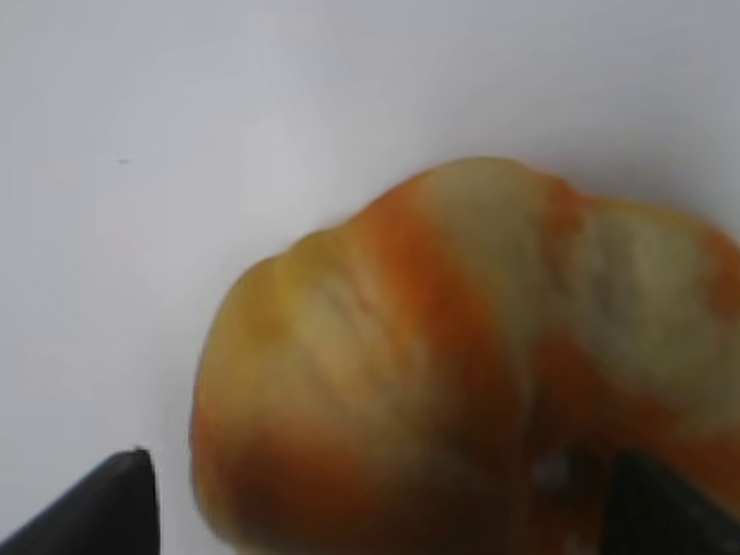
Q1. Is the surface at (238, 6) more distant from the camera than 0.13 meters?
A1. yes

